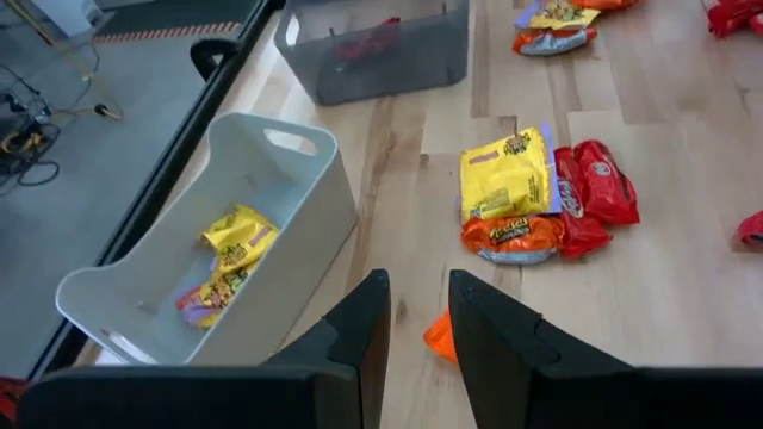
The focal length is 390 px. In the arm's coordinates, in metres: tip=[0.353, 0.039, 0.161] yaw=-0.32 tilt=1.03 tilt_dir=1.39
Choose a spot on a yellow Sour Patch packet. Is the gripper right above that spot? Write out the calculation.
Yellow Sour Patch packet: pixel (509, 188)
Where the gripper would land: (463, 410)
Error right in the picture ≈ 0.055 m
Error up in the picture ≈ 0.140 m
Picture right, in the arm's axes = (cos(yaw), sin(yaw)) = (cos(-0.32), sin(-0.32)) = (0.949, -0.315)
Picture up, in the arm's axes = (-sin(yaw), cos(yaw)) = (0.315, 0.949)
Move = error right × picture right + error up × picture up = 0.055 × (0.949, -0.315) + 0.140 × (0.315, 0.949) = (0.096, 0.116) m
Goal = tip + move = (0.353, 0.039) + (0.096, 0.116) = (0.449, 0.155) m
Length of the move = √(0.096² + 0.116²) = 0.151 m
Lined up (within 0.02 m)? 0.151 ≥ 0.02, so no
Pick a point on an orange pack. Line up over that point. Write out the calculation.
Orange pack: pixel (513, 240)
Where the gripper would land: (463, 410)
Error right in the picture ≈ 0.050 m
Error up in the picture ≈ 0.104 m
Picture right, in the arm's axes = (cos(yaw), sin(yaw)) = (cos(-0.32), sin(-0.32)) = (0.949, -0.315)
Picture up, in the arm's axes = (-sin(yaw), cos(yaw)) = (0.315, 0.949)
Move = error right × picture right + error up × picture up = 0.050 × (0.949, -0.315) + 0.104 × (0.315, 0.949) = (0.080, 0.083) m
Goal = tip + move = (0.353, 0.039) + (0.080, 0.083) = (0.433, 0.122) m
Length of the move = √(0.080² + 0.083²) = 0.115 m
Lined up before moving (within 0.02 m)? 0.115 ≥ 0.02, so no
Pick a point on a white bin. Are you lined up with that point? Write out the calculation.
White bin: pixel (115, 298)
Where the gripper would land: (463, 410)
Error right in the picture ≈ -0.253 m
Error up in the picture ≈ 0.082 m
Picture right, in the arm's axes = (cos(yaw), sin(yaw)) = (cos(-0.32), sin(-0.32)) = (0.949, -0.315)
Picture up, in the arm's axes = (-sin(yaw), cos(yaw)) = (0.315, 0.949)
Move = error right × picture right + error up × picture up = -0.253 × (0.949, -0.315) + 0.082 × (0.315, 0.949) = (-0.214, 0.158) m
Goal = tip + move = (0.353, 0.039) + (-0.214, 0.158) = (0.139, 0.197) m
Length of the move = √((-0.214)² + 0.158²) = 0.266 m
Lined up (within 0.02 m)? 0.266 ≥ 0.02, so no
